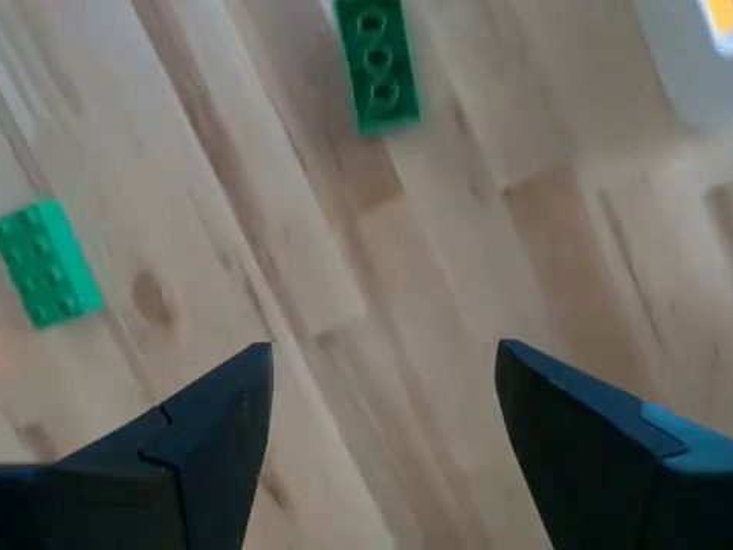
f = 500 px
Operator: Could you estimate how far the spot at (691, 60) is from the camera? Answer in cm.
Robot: 22.1
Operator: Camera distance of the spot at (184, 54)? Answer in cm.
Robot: 25.6
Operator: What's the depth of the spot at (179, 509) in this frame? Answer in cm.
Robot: 6.0
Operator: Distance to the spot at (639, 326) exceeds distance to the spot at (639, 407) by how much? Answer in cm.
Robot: 19.4
